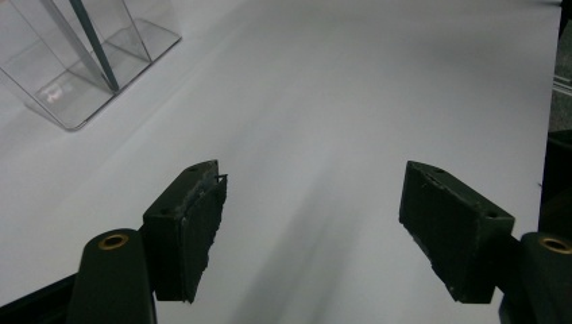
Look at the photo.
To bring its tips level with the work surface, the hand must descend 0.079 m.
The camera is 0.182 m above the work surface.
